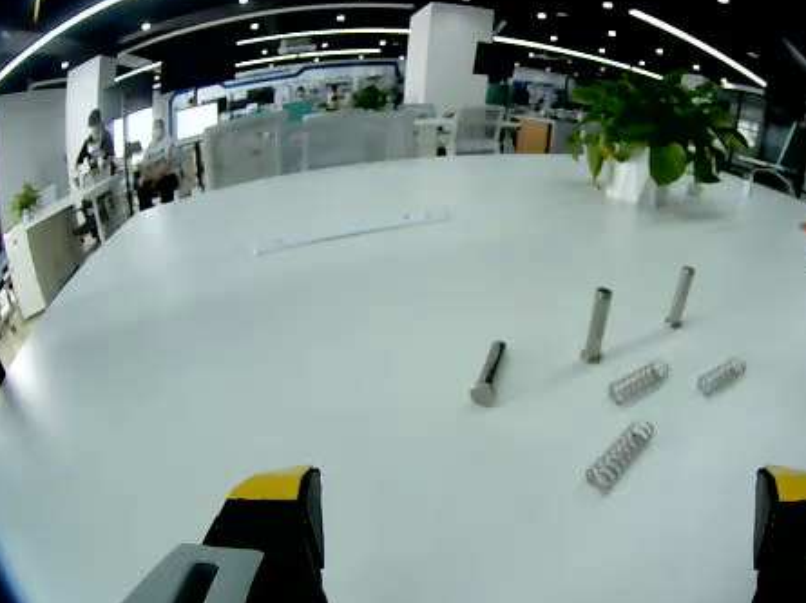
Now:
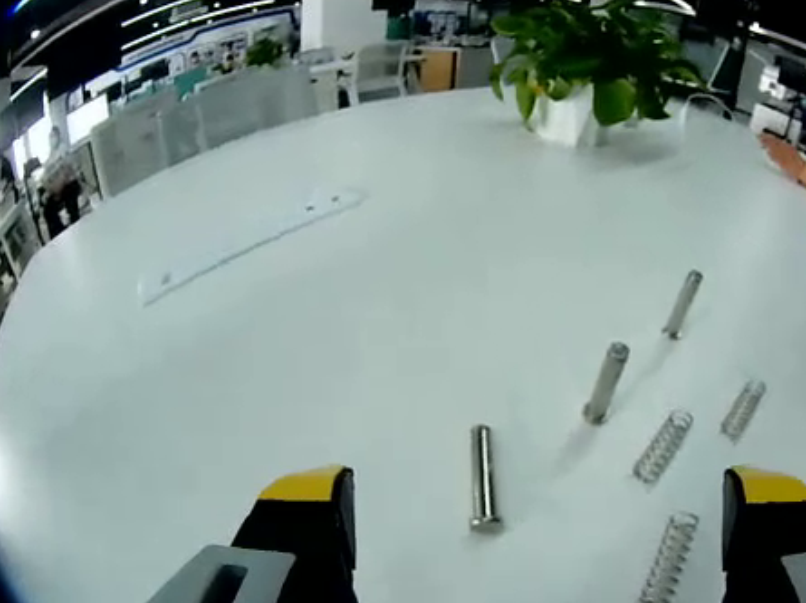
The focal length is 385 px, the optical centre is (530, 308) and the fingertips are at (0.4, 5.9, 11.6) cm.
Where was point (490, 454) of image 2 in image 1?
[500, 359]
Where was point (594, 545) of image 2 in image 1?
[562, 431]
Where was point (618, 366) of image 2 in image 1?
[604, 305]
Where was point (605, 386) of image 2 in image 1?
[597, 329]
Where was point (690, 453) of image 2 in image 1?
[662, 394]
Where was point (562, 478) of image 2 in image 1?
[551, 387]
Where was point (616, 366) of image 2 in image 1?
[603, 306]
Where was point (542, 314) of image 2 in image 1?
[571, 299]
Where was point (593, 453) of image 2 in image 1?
[581, 378]
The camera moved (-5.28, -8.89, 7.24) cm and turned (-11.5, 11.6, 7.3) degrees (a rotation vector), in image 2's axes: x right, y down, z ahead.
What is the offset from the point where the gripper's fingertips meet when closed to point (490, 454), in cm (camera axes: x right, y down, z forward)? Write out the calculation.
Same point in image 1: (500, 359)
Lens distortion: small
Without the rotation = (500, 359) rotated by (11.5, -11.6, -7.3) degrees = (422, 290)
Shift in y = 290 - 454 = -164 px
Pixels from centre = 290 - 308 = -18 px
Depth = (focal length · move down - pixels from centre · move ahead) / shift = (385 · (-8.89) - (-18) · 7.24) / (-164) = (-3422.65 - (-130.32)) / (-164) = -3292.33 / (-164) = 20.1 cm
Right of the camera ≈ -2.2 cm
Down from the camera ≈ 8.1 cm
From the fingertips = (right, down, depth) - fingertips = (-2.2, 8.1, 20.1) - (0.4, 5.9, 11.6) = (-2.6, 2.2, 8.5) cm
Is that point where the fingertips would close? no
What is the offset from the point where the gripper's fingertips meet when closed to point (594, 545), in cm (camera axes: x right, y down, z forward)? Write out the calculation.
Same point in image 1: (562, 431)
Lens distortion: too large to triangulate
Depth ≈ 16.2 cm
Right of the camera ≈ 3.2 cm
Down from the camera ≈ 11.8 cm
From the fingertips = (right, down, depth) - fingertips = (3.2, 11.8, 16.2) - (0.4, 5.9, 11.6) = (2.8, 5.9, 4.6) cm
Is that point where the fingertips would close? no
